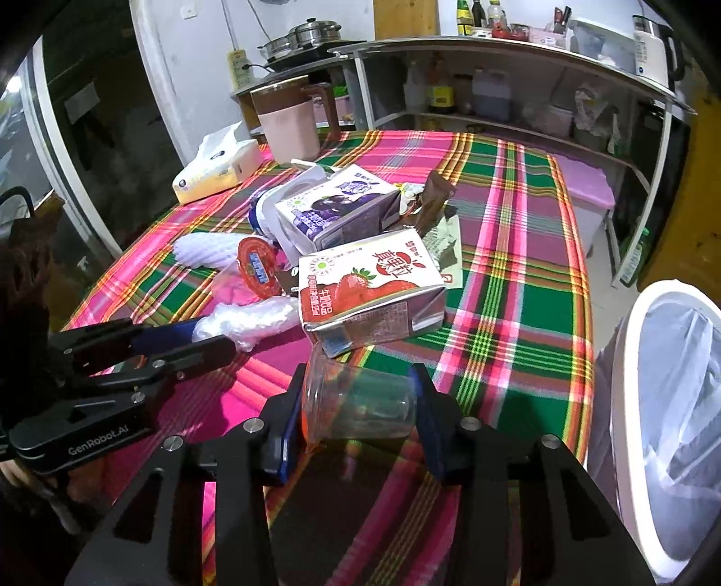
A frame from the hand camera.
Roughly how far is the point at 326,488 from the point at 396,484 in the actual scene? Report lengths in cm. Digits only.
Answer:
3
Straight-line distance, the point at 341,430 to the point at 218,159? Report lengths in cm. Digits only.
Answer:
40
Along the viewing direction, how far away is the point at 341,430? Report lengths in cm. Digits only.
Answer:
9
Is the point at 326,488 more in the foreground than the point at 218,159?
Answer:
yes
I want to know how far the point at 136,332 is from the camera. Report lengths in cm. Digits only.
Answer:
14
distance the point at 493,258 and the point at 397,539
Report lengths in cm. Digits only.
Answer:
18
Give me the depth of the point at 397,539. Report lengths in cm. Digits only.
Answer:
8
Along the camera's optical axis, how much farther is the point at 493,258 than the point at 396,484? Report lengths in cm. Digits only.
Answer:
8
